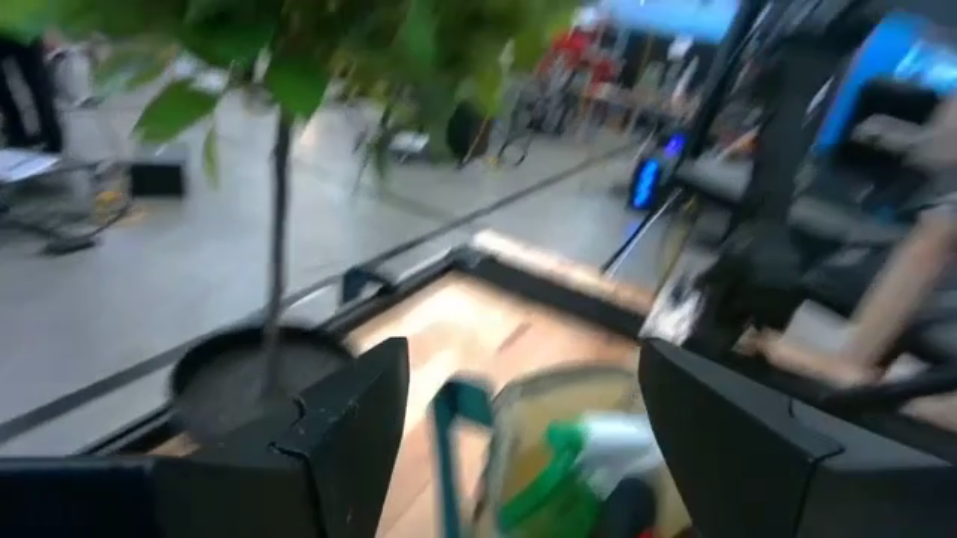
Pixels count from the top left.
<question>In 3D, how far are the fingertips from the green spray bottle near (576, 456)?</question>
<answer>0.133 m</answer>
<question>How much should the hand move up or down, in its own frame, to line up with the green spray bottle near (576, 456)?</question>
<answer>down 0.099 m</answer>
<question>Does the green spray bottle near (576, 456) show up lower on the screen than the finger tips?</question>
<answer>yes</answer>
